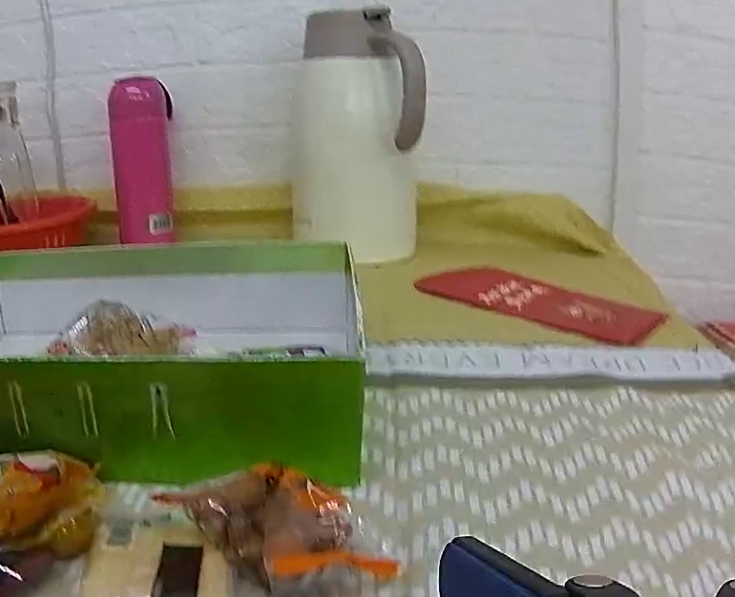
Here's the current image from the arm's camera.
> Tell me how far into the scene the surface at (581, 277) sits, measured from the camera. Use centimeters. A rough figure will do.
Depth: 70 centimeters.
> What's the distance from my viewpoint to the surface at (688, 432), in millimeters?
That's 395 millimeters.
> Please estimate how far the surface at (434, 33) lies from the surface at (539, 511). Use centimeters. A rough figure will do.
About 60 centimeters apart.
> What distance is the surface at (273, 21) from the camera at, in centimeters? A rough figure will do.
Close to 77 centimeters.
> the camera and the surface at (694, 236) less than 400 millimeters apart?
no
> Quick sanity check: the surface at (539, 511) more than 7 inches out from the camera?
yes
